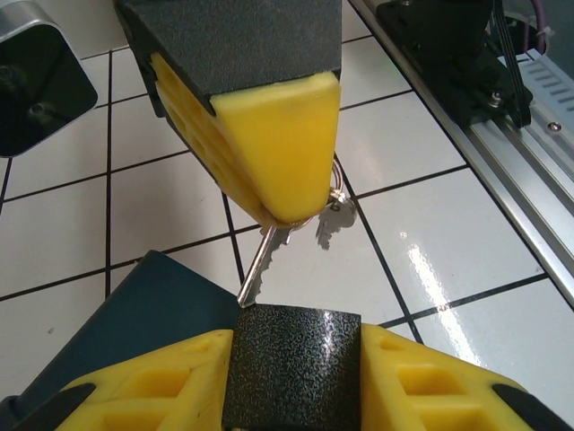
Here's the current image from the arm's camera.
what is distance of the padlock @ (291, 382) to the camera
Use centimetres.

8.0 cm.

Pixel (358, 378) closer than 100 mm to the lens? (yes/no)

Yes.

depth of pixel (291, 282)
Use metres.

0.252 m.

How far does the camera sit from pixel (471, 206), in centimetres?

26.9 cm.

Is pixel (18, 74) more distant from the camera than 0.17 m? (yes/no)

No.

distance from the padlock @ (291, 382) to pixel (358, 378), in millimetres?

16 mm.

